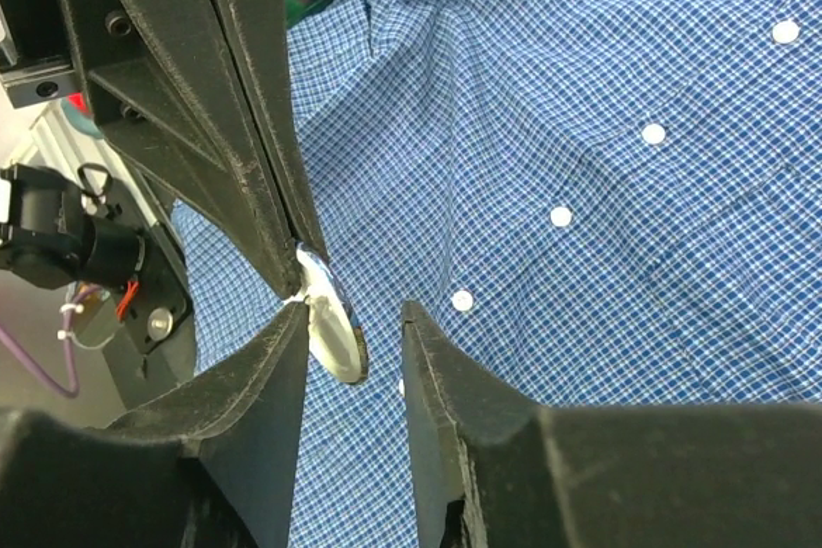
### Quick check: fingertips to the fabric at <479, 87>, along the approach axis, how far? Round it.
about 27cm

### Please report the distance between the fingertips and the white button at <786, 31>. Round it.
about 34cm

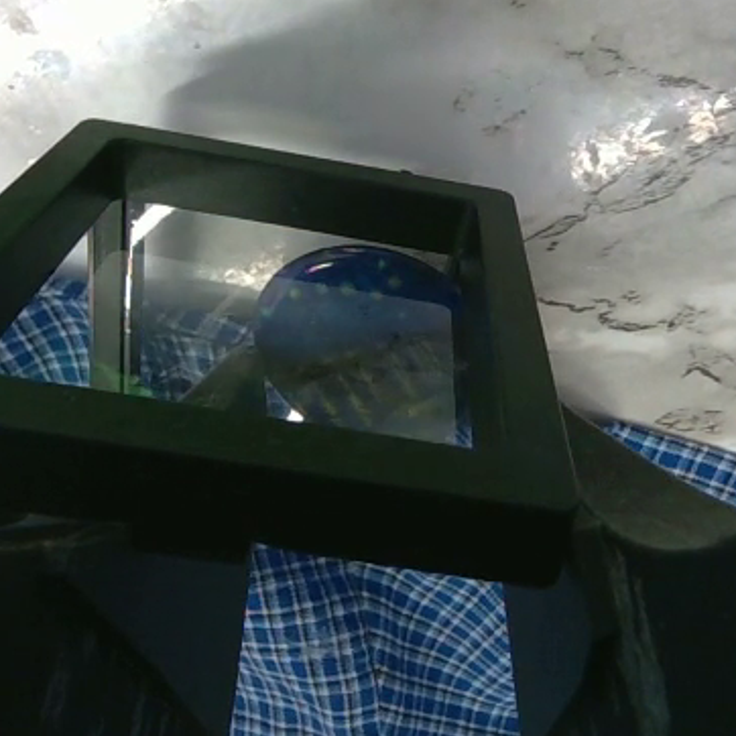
### Please report the distance between the fingertips and the fabric at <360, 653>. Round it.
about 9cm

